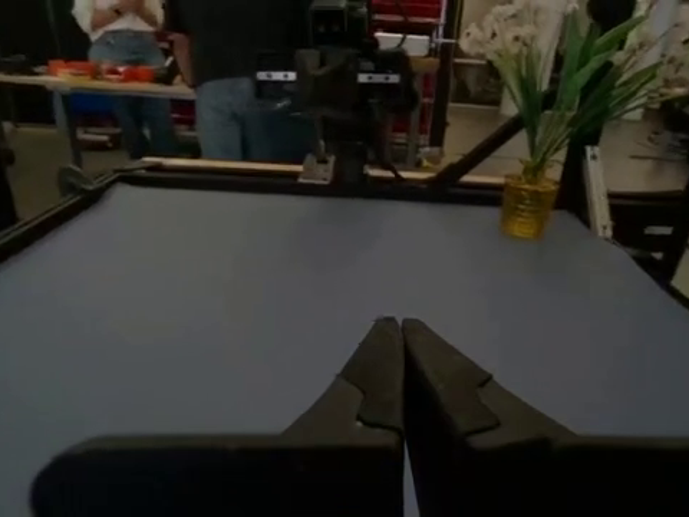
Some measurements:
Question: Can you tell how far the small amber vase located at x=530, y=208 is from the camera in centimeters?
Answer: 63.3 centimetres

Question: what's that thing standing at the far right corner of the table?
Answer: it's a yellow glass-looking vase with white flowers and long green leaves in it.

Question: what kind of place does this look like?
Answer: it looks like a workshop or lab, with people standing near another table in the background.

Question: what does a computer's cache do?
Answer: it keeps frequently used data close at hand so the computer can get to it faster.

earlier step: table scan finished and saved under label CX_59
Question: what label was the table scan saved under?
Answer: the table scan was saved under the label CX_59.

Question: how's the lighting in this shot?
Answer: pretty dim and dark

